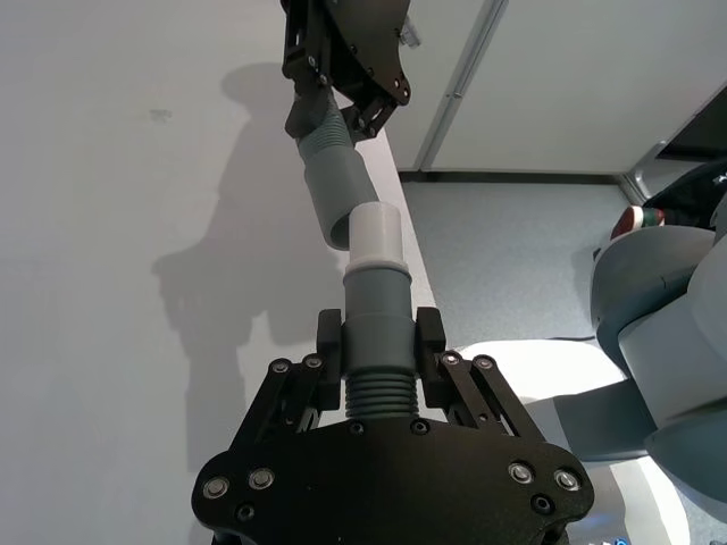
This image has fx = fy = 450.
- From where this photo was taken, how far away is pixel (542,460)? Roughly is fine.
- 11 cm.
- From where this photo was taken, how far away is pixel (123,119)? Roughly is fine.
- 36 cm.
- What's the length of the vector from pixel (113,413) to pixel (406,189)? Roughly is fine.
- 159 cm.
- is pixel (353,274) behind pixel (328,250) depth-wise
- No.
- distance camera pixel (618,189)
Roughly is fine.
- 213 cm.
